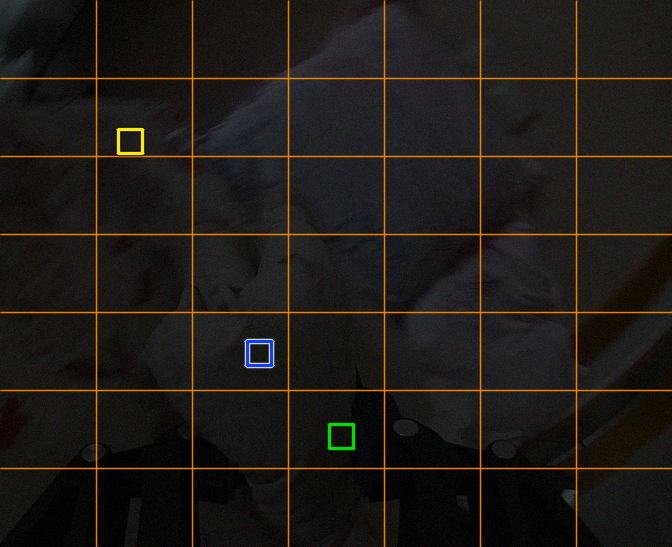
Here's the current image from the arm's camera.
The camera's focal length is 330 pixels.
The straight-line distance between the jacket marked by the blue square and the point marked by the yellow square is 33.9 centimeters.
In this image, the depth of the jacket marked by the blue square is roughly 7.2 centimeters.
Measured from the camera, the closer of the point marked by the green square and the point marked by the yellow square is the point marked by the green square.
